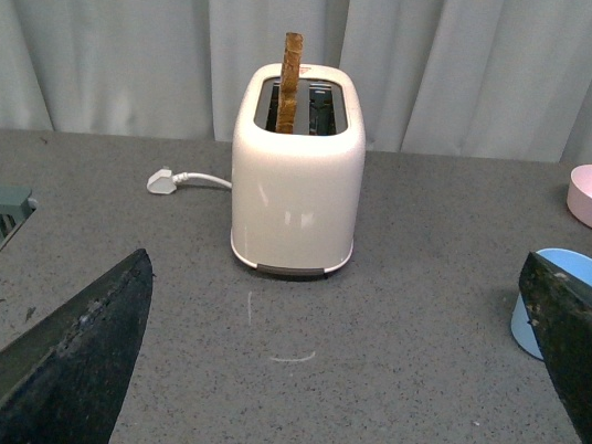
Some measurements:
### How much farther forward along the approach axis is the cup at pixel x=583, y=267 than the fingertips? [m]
0.233 m

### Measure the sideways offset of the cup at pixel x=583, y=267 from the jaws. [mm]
260 mm right

